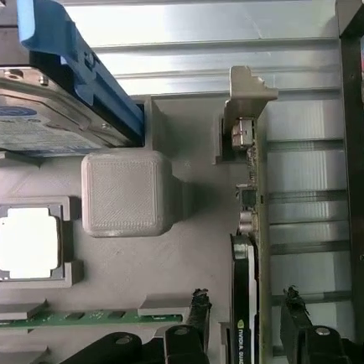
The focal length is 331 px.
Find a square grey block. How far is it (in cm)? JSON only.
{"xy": [122, 192], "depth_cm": 11.0}
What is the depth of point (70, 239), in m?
0.246
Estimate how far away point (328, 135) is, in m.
0.261
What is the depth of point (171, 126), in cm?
25.3
